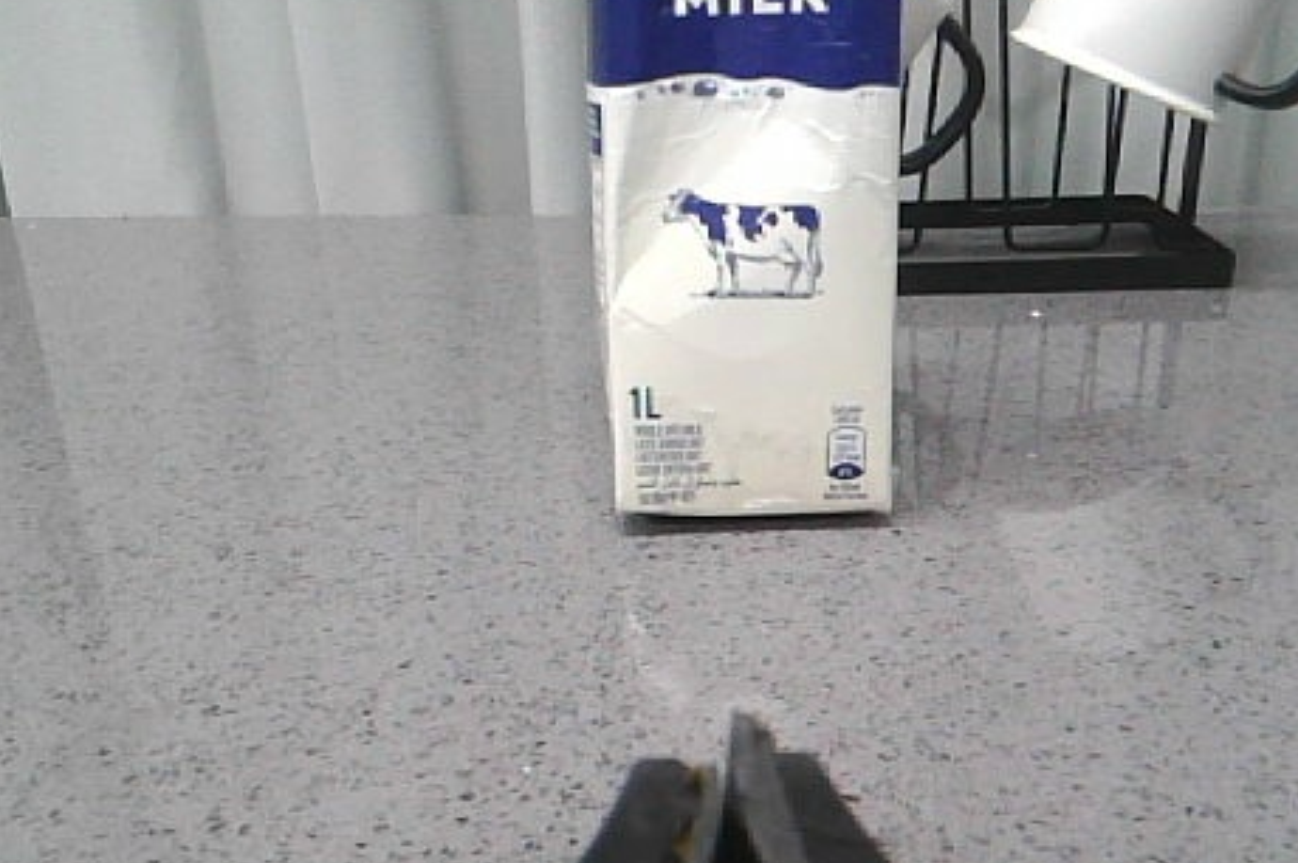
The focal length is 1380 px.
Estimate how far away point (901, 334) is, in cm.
54.0
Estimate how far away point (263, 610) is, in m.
0.336
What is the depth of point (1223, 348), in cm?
51.2
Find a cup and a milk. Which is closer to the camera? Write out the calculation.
Cup: at (1152, 4), depth ~ 51.5 cm
Milk: at (746, 32), depth ~ 32.1 cm
Comparison: 32.1 < 51.5
Answer: milk
